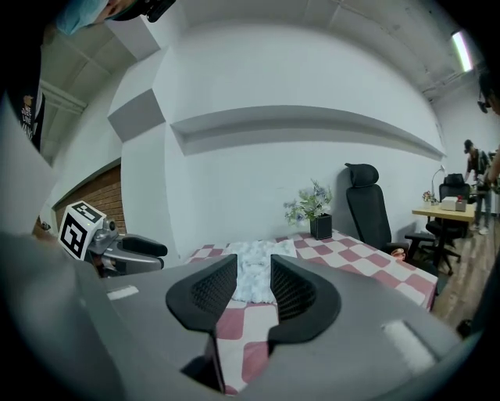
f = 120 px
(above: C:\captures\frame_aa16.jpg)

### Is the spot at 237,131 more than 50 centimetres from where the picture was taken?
yes

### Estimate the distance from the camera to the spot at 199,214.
about 70.2 centimetres

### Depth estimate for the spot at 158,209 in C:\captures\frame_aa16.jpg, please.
about 51.4 centimetres

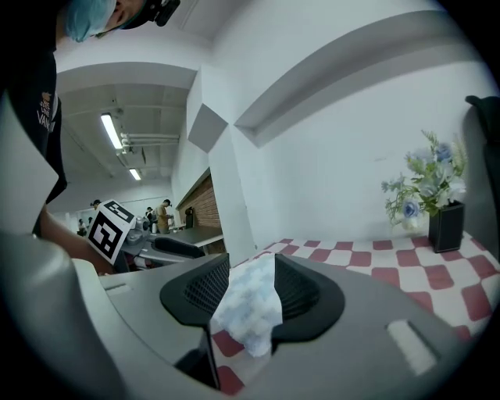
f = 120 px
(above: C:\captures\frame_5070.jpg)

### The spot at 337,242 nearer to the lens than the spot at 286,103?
yes

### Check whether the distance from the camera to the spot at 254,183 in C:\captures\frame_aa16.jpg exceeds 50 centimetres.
yes

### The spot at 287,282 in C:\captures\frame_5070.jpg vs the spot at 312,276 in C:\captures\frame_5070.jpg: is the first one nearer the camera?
no

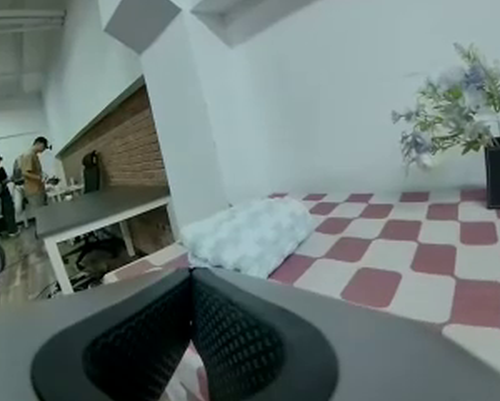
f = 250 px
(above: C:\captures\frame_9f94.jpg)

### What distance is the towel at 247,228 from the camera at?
about 44.3 centimetres

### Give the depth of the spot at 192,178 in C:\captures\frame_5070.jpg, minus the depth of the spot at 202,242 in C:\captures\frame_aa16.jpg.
94.7 centimetres

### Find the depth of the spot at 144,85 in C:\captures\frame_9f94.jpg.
about 137.4 centimetres

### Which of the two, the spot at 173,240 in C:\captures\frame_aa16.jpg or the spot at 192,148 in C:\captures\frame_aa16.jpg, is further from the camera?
the spot at 192,148 in C:\captures\frame_aa16.jpg

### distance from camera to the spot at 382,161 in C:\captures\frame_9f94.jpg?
about 69.1 centimetres

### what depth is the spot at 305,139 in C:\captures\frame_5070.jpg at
about 50.0 centimetres

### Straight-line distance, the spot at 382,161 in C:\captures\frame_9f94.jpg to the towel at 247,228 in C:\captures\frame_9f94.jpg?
about 47.6 centimetres

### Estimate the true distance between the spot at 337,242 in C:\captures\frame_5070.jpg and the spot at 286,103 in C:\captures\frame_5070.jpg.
about 72.1 centimetres

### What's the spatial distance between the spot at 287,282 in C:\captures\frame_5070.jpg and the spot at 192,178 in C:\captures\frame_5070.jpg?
about 185.7 centimetres

